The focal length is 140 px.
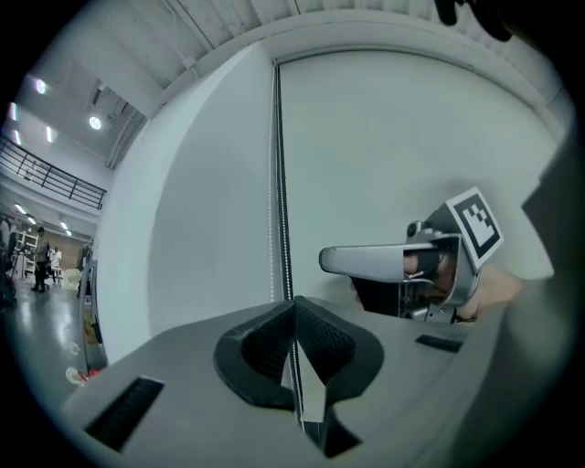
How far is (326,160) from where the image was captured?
0.28 meters

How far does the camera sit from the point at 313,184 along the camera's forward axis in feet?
0.90

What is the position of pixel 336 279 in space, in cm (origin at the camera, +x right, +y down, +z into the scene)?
(7.5, 7.9, 22.0)

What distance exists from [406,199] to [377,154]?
0.11 m

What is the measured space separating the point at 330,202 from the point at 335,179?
5.2 cm

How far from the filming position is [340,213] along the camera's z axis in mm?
244

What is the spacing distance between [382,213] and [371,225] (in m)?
0.03

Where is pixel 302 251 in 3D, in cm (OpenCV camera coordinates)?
(1.8, 3.6, 25.0)

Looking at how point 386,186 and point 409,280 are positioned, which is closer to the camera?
point 409,280

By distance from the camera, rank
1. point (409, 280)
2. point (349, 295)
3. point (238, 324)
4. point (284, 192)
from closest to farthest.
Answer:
1. point (238, 324)
2. point (409, 280)
3. point (349, 295)
4. point (284, 192)

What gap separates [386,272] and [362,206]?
0.520 feet

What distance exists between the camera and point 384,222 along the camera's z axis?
21.5 centimetres

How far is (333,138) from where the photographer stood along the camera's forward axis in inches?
11.26

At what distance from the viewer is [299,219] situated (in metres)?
0.27

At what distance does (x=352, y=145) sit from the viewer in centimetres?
26.7

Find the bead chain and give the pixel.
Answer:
(281,179)

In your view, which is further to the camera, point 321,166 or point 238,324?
point 321,166

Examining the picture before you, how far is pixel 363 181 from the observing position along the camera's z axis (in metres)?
0.24
